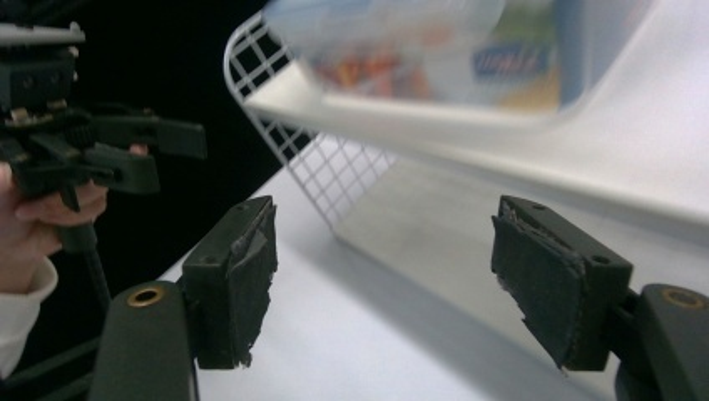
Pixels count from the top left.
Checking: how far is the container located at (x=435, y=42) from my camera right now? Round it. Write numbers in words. sixteen centimetres
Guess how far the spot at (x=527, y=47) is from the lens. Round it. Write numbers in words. fourteen centimetres
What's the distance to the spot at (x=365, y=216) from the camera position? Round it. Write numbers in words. forty-four centimetres
